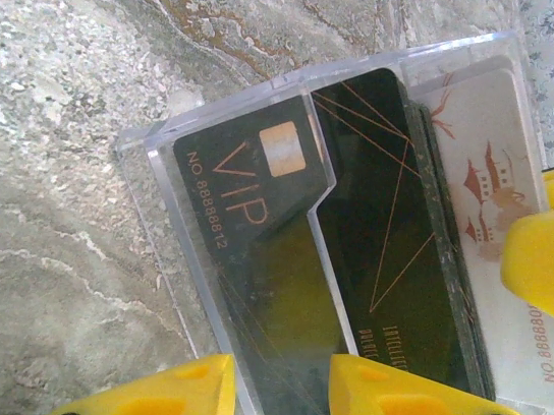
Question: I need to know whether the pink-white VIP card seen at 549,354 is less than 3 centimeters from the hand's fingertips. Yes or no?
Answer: No

